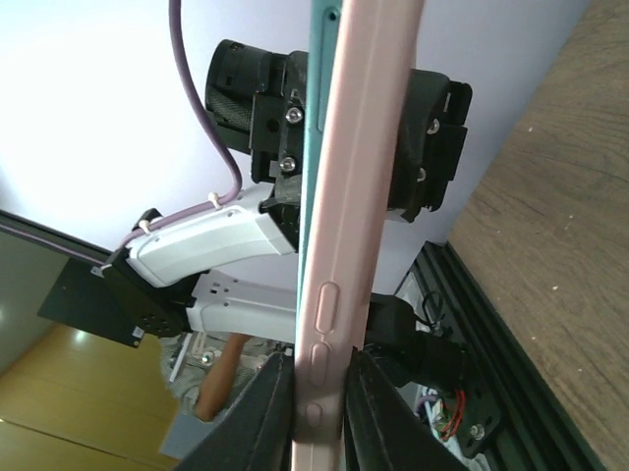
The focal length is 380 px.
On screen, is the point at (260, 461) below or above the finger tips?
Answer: below
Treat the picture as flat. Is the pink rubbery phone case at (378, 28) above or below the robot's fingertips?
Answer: above
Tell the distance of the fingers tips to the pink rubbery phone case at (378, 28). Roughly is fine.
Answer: roughly 8 cm
